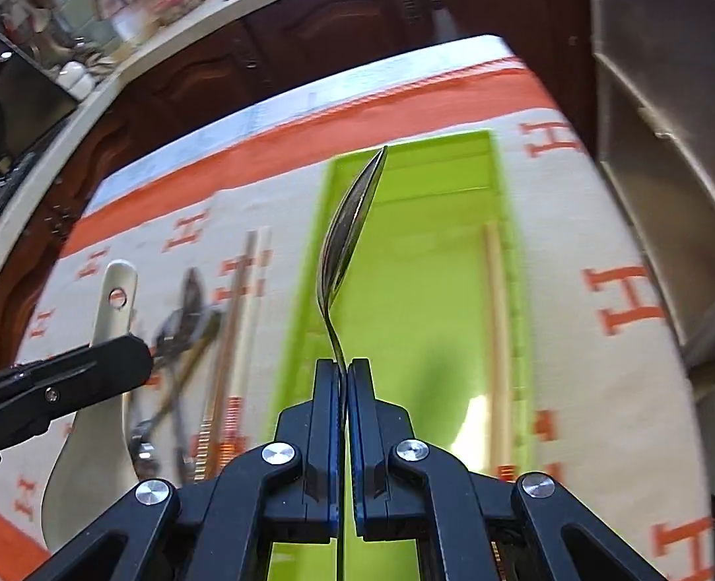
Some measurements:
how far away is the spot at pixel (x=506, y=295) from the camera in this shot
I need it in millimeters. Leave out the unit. 222
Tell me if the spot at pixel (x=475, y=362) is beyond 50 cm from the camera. No.
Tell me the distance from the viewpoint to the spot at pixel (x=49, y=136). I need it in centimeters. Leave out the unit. 70.0
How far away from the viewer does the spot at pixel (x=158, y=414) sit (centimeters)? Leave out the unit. 27.0
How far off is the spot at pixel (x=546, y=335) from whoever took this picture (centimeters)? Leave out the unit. 20.5
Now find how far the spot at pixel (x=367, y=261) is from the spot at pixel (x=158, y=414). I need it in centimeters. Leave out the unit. 19.4
